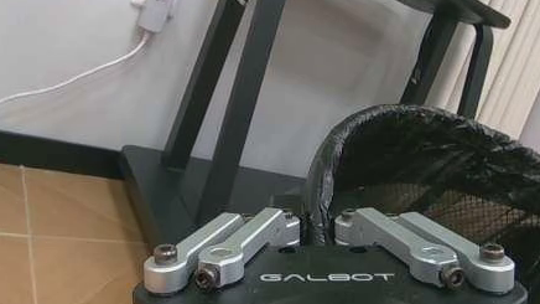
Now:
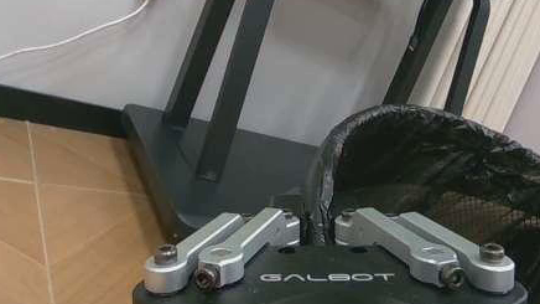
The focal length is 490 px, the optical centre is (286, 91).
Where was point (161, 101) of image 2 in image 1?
[160, 141]
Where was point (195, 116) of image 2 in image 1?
[195, 155]
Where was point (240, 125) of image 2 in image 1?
[243, 163]
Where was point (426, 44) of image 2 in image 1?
[429, 75]
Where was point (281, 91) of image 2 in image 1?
[283, 125]
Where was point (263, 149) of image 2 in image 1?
[265, 188]
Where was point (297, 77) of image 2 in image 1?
[299, 111]
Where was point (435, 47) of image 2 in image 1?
[438, 78]
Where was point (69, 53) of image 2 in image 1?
[66, 96]
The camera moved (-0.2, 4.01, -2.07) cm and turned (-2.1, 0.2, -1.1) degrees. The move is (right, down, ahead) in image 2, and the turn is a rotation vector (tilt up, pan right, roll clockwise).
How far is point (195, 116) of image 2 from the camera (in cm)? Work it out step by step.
Match in image 1: (195, 155)
Lens distortion: small
Without the rotation = (195, 155) rotated by (2.1, -0.2, 1.1) degrees = (193, 135)
Shift in y = 135 − 116 = 19 px
Pixels from centre = 135 − 91 = 44 px
Depth = (focal length × move down − pixels from centre × move ahead) / shift = (490 × 4.01 − 44 × (-2.07)) / 19 = (1964.9 − (-91.08)) / 19 = 2055.98 / 19 = 108.2 cm
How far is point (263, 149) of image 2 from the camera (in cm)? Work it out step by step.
Match in image 1: (265, 188)
Lens distortion: small
Without the rotation = (265, 188) rotated by (2.1, -0.2, 1.1) degrees = (262, 169)
Shift in y = 169 − 149 = 20 px
Pixels from centre = 169 − 91 = 78 px
Depth = (focal length × move down − pixels from centre × move ahead) / shift = (490 × 4.01 − 78 × (-2.07)) / 20 = (1964.9 − (-161.46)) / 20 = 2126.36 / 20 = 106.3 cm
